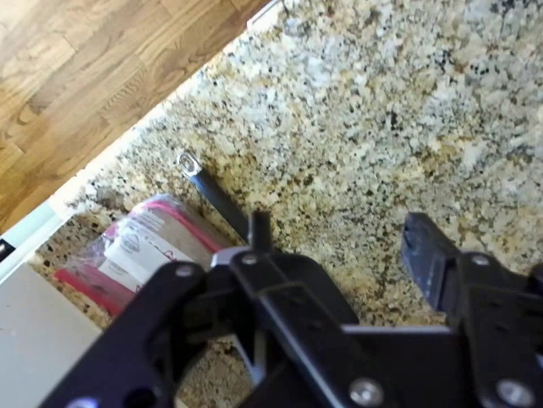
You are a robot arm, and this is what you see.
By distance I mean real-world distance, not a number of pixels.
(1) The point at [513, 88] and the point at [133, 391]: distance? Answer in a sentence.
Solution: Measured point to point, the point at [513, 88] and the point at [133, 391] are 53.9cm apart.
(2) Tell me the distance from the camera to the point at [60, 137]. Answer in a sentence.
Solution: From where the picture was taken, the point at [60, 137] is about 144.6cm away.
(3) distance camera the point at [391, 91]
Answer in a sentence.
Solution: From where the picture was taken, the point at [391, 91] is about 48.9cm away.
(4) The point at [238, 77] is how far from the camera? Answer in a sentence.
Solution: In this image, the depth of the point at [238, 77] is roughly 48.4cm.
